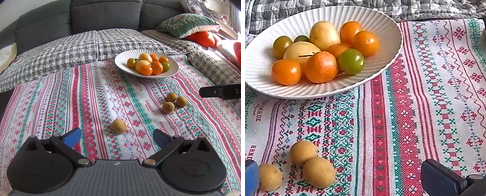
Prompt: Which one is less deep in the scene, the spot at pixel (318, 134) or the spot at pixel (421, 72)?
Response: The spot at pixel (318, 134).

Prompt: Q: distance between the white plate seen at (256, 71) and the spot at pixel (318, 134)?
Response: 119 mm.

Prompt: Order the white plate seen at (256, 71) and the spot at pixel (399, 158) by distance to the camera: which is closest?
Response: The spot at pixel (399, 158).

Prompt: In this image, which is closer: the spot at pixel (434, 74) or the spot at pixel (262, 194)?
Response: The spot at pixel (262, 194).

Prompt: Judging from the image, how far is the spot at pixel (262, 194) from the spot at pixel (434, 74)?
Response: 232 mm.

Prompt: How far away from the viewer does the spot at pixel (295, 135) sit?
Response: 270 mm.

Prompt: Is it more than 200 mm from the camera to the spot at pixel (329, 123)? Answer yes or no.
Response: Yes.

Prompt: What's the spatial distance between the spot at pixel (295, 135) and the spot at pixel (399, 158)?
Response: 110 mm.

